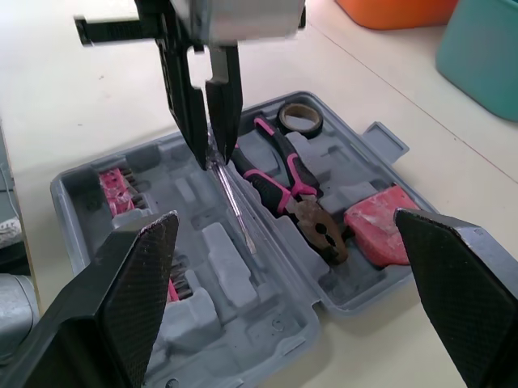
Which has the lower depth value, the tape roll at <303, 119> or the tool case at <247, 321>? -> The tool case, it seems.
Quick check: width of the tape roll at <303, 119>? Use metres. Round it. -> roughly 0.04 metres
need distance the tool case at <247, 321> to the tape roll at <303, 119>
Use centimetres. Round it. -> Looks like 20 centimetres.
